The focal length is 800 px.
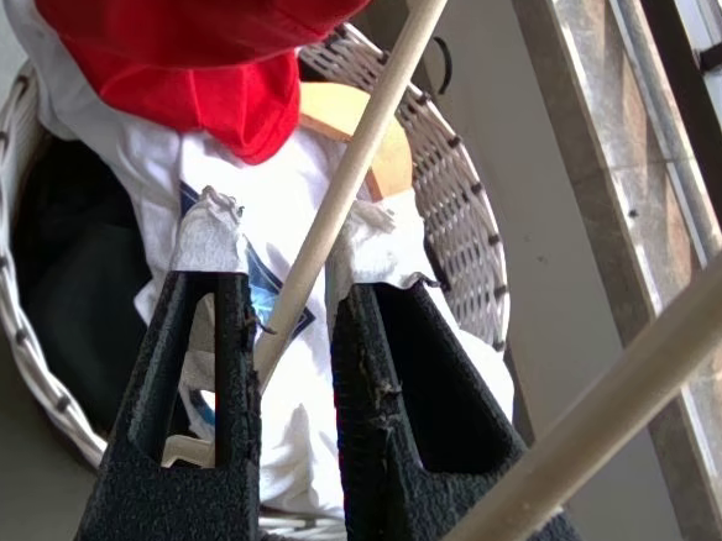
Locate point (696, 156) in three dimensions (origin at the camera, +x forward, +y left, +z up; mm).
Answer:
(794, -304, 107)

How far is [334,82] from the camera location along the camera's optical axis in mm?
624

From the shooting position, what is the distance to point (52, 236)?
0.465 meters

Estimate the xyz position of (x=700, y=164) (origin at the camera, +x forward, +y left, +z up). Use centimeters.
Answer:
(79.0, -30.6, 9.8)

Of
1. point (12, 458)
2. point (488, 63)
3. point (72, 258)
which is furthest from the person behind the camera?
point (488, 63)

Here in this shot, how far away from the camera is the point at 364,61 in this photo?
61.0cm

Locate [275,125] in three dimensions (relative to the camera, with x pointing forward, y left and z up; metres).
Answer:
(0.513, 0.056, 0.095)

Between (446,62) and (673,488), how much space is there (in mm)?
503

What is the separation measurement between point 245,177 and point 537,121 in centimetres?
42.8

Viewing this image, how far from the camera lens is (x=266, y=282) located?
486 mm

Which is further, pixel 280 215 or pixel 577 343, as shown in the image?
pixel 577 343

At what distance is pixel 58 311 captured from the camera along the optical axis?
17.29 inches

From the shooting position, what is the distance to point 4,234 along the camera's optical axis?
42.9 cm

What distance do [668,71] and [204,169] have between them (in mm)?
516

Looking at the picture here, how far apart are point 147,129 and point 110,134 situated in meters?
0.024

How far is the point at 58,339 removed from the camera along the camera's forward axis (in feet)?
1.426

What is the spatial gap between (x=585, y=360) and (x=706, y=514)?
0.169 meters

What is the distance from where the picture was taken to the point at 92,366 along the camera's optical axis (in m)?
0.440

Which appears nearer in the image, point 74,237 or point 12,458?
point 74,237

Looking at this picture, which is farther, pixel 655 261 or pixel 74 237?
pixel 655 261

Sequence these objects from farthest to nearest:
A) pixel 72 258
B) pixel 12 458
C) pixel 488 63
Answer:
1. pixel 488 63
2. pixel 12 458
3. pixel 72 258

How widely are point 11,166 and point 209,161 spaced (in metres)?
0.120

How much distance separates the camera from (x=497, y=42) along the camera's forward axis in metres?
0.868
